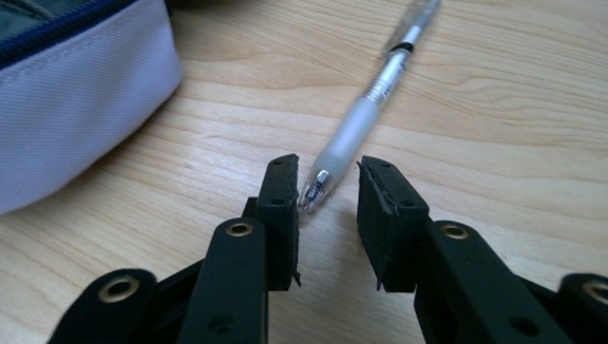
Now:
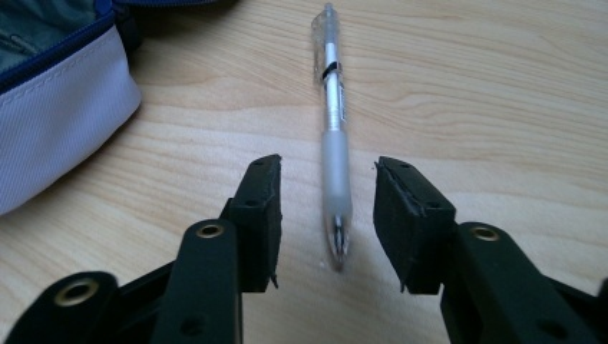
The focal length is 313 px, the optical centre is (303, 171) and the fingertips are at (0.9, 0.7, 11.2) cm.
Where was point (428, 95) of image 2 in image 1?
[488, 79]
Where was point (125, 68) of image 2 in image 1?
[169, 35]
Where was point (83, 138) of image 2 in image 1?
[122, 116]
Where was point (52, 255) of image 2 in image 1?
[91, 250]
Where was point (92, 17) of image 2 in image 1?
out of view
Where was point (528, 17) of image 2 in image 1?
[572, 6]
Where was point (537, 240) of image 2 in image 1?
out of view
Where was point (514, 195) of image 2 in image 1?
[594, 182]
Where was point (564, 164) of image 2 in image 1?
out of view
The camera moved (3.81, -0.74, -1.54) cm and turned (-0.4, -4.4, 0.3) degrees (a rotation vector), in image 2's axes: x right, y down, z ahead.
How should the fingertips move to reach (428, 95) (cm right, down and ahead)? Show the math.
In image 1: (488, 79)
Lens distortion: small
Without the rotation = (488, 79) rotated by (0.4, 4.4, -0.3) degrees = (522, 71)
Parallax in x = 522 − 428 = 94 px
Pixels from centre = 522 − 303 = 219 px
Depth = (focal length × move right − pixels from centre × move ahead) ÷ parallax = (313 × 3.81 − 219 × (-1.54)) ÷ 94 = (1192.53 − (-337.26)) ÷ 94 = 1529.79 ÷ 94 = 16.3 cm
Right of the camera = (x − centre x) × depth ÷ focal length = (428 − 303) × 16.3 ÷ 313 = 6.5 cm
Down from the camera = (y − centre y) × depth ÷ focal length = (95 − 171) × 16.3 ÷ 313 = -4.0 cm
From the fingertips = (right, down, depth) − fingertips = (6.5, -4.0, 16.3) − (0.9, 0.7, 11.2) = (5.6, -4.7, 5.1) cm
Between the fingers? no
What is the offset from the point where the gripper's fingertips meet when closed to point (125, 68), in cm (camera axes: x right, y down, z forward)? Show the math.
In image 1: (169, 35)
Lens distortion: small
Without the rotation = (169, 35) rotated by (0.4, 4.4, -0.3) degrees = (196, 37)
Parallax in x = 196 − 125 = 71 px
Pixels from centre = 196 − 303 = -107 px
Depth = (focal length × move right − pixels from centre × move ahead) ÷ parallax = (313 × 3.81 − (-107) × (-1.54)) ÷ 71 = (1192.53 − 164.78) ÷ 71 = 1027.75 ÷ 71 = 14.5 cm
Right of the camera = (x − centre x) × depth ÷ focal length = (125 − 303) × 14.5 ÷ 313 = -8.2 cm
Down from the camera = (y − centre y) × depth ÷ focal length = (68 − 171) × 14.5 ÷ 313 = -4.8 cm
From the fingertips = (right, down, depth) − fingertips = (-8.2, -4.8, 14.5) − (0.9, 0.7, 11.2) = (-9.1, -5.5, 3.3) cm
Between the fingers? no
